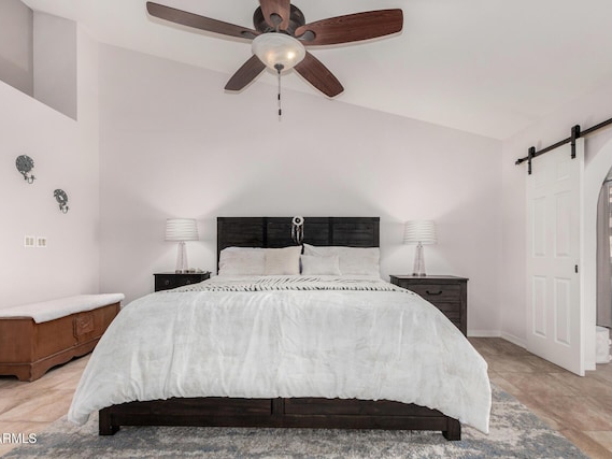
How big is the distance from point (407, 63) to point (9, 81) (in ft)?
13.5

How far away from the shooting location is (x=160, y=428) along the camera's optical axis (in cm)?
216

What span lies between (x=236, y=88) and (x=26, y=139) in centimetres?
216

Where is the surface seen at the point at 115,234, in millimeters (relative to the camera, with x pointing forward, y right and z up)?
(4618, -2373, -67)

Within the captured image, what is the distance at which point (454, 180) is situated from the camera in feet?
14.8

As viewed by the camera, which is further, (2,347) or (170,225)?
(170,225)

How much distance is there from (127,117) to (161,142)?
54cm

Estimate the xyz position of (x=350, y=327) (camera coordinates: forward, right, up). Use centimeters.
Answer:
(206, 24, -54)

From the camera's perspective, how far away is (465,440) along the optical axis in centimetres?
203

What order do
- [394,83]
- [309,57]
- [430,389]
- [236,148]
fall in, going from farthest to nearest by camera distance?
1. [236,148]
2. [394,83]
3. [309,57]
4. [430,389]

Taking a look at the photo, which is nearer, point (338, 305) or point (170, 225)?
point (338, 305)

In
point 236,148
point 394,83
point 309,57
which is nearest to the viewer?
point 309,57

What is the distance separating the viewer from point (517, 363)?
3.42m

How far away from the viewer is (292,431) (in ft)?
6.99

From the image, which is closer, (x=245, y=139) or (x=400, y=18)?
(x=400, y=18)

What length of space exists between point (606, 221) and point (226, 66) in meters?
5.49

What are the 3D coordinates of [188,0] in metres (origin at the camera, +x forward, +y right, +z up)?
(3.25, -1.03, 2.01)

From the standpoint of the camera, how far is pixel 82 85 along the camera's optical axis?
4.37 m

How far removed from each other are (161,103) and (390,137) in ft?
9.40

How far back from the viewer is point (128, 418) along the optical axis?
6.81ft

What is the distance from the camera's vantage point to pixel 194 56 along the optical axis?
4361 mm

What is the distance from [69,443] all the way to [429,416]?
196 cm

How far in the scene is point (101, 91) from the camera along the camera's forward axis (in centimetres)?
464
